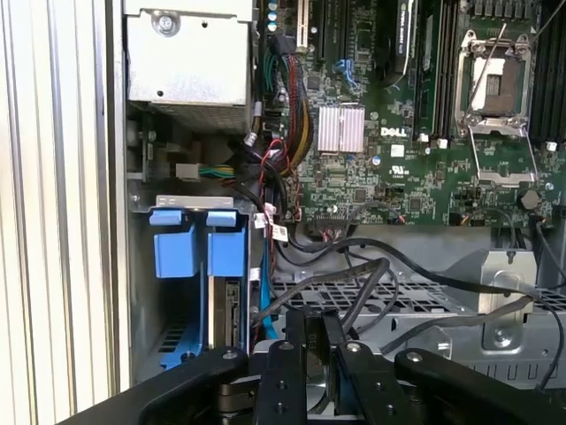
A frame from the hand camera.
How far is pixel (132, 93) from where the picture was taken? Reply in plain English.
That's 0.183 m.

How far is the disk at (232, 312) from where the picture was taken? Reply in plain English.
That's 0.216 m.

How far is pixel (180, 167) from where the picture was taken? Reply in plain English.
That's 0.241 m.

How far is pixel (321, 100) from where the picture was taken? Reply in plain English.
That's 0.333 m.

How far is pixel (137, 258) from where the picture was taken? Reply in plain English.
That's 0.211 m.

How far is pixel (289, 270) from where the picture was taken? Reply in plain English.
That's 0.362 m.

